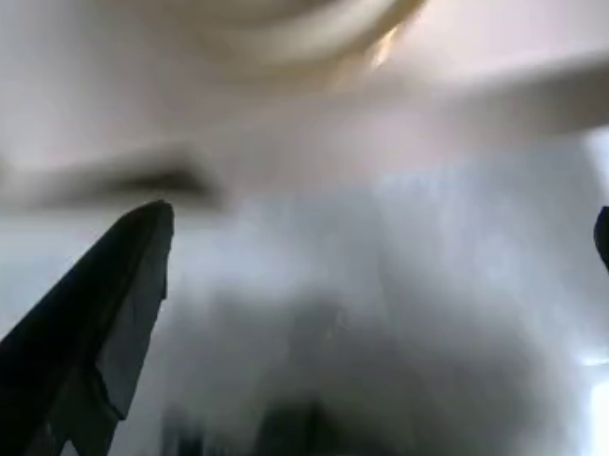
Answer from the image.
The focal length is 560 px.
the spot at column 319, row 385 range from camera: 27.6 inches
the spot at column 498, row 350 minus the spot at column 211, row 127 depth: 14.7 inches
d_depth(the spot at column 368, row 391, the spot at column 228, row 132): 16.4 inches
distance camera to the spot at column 315, row 99: 10.2 inches
